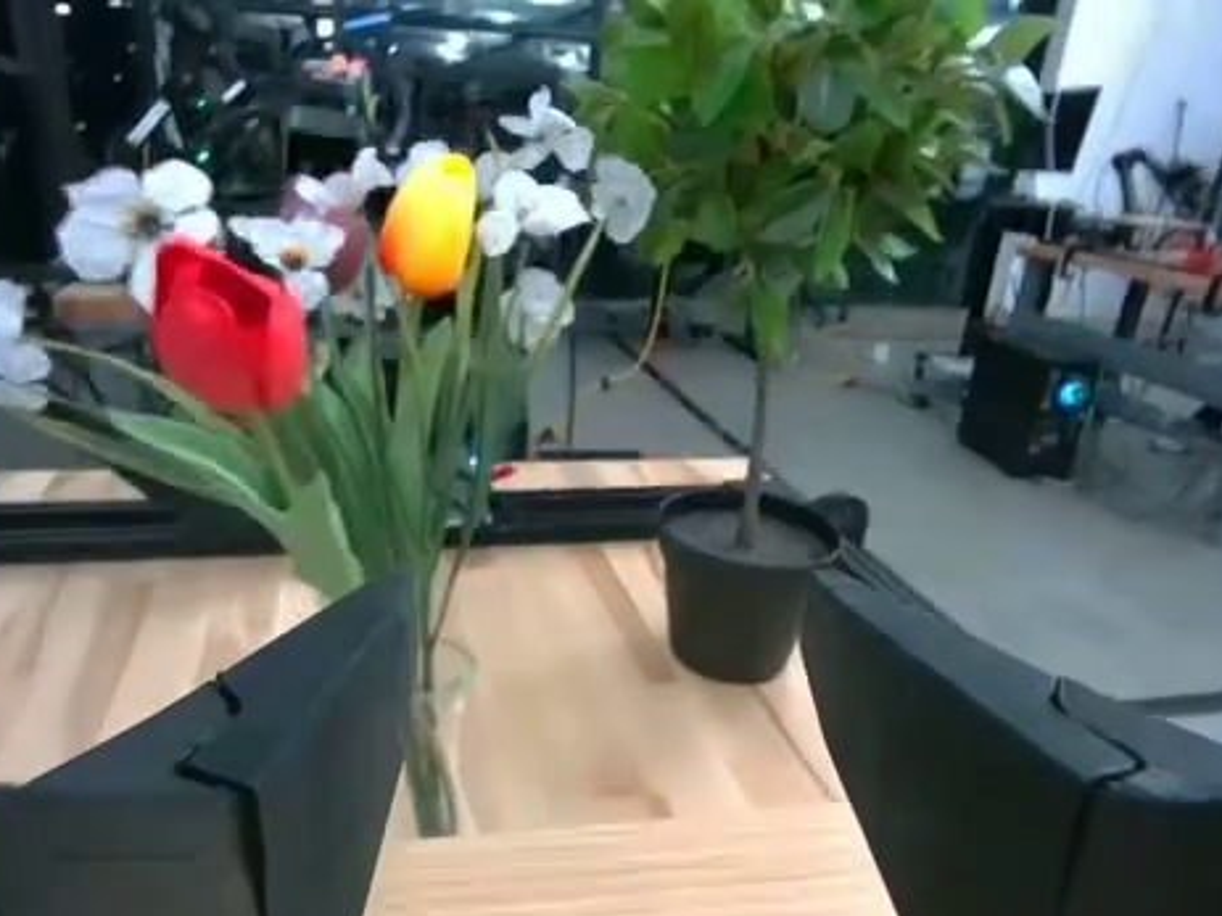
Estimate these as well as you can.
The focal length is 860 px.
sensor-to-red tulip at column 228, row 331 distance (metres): 0.22
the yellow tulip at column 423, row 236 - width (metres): 0.03
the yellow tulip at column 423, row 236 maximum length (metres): 0.04
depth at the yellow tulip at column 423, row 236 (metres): 0.27
